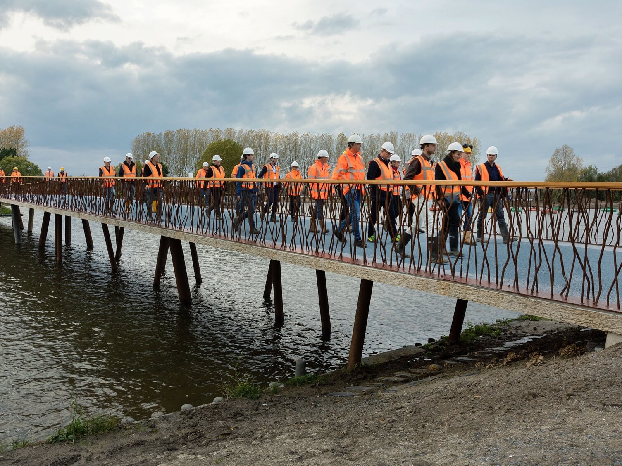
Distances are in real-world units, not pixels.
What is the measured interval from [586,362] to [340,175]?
527 cm

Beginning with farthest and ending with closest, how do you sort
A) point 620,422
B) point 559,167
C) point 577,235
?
point 559,167, point 577,235, point 620,422

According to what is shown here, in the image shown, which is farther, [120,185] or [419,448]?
[120,185]

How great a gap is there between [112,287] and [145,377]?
9.08 m

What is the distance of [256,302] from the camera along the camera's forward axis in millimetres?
16374

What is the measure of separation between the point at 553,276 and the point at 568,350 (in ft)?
2.68

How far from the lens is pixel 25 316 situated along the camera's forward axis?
46.5 ft

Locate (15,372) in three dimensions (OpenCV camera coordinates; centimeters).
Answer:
(-540, 254, 1005)

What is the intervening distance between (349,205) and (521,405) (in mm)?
4426

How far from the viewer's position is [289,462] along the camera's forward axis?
5.06m

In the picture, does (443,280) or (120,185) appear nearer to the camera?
(443,280)

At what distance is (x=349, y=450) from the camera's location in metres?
5.12

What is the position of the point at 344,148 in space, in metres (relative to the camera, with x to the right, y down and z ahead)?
(3.69, -9.23, 61.65)

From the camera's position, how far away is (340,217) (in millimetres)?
9447

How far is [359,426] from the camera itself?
5.81 meters

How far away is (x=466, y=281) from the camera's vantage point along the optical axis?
7.08 metres

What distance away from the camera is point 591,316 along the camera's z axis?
18.8 feet

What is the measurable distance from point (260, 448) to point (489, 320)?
10200 millimetres

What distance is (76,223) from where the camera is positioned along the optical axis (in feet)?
136

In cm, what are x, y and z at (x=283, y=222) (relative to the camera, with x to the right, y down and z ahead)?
(-52, -19, 1046)

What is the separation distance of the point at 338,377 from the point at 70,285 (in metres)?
12.9

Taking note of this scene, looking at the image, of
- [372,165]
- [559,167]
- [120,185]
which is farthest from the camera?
[559,167]

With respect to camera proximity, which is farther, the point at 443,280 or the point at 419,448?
the point at 443,280
